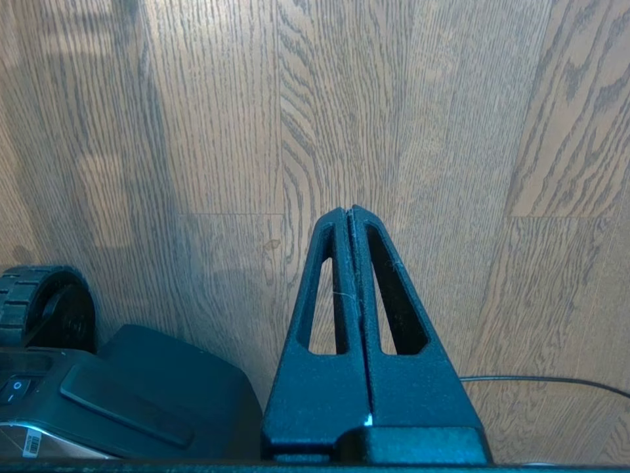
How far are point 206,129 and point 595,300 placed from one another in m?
0.51

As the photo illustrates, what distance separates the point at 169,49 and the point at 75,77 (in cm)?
10.3

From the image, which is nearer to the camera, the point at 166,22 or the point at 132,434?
the point at 132,434

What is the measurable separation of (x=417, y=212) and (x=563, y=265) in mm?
191

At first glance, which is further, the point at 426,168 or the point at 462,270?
the point at 462,270

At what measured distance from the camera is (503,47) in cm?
39.6

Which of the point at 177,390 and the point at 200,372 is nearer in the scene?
the point at 177,390

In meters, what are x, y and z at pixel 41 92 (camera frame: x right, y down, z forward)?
(-0.279, -0.147, 0.428)

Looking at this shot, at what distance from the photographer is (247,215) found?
48.4 centimetres

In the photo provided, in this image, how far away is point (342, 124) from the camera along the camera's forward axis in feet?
1.42

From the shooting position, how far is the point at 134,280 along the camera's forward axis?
0.53 meters

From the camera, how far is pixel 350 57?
1.328 feet

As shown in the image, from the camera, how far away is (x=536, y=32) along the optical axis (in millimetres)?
389

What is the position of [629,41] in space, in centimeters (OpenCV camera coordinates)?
(29.3, -18.1, 39.2)

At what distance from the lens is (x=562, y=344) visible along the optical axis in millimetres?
550

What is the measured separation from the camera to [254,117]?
0.43m

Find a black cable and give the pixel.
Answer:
(582, 381)

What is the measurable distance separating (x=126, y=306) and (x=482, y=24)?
1.705 ft
